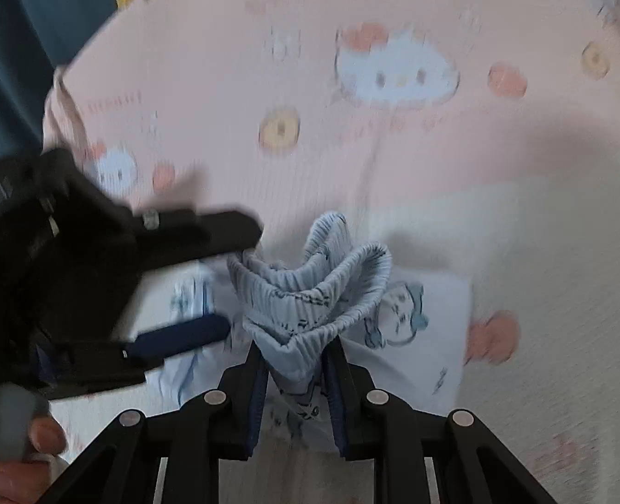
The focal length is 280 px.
**Question:** how much deeper in the frame is the bunched elastic waistband at (311, 289) than the spot at pixel (158, 245)
(in metres) Digits only.
**Answer:** 0.032

**Question:** how much deeper in the frame is the spot at pixel (393, 102) than the spot at pixel (414, 305)
(in metres) Digits only.
**Answer:** 0.146

**Question:** how much deeper in the frame is the spot at pixel (222, 113) than the spot at pixel (506, 192)
(in metres) Digits only.
**Answer:** 0.190

**Question:** From where this photo was taken, how far away is the spot at pixel (208, 33), in metres? Digits only.
**Answer:** 0.339

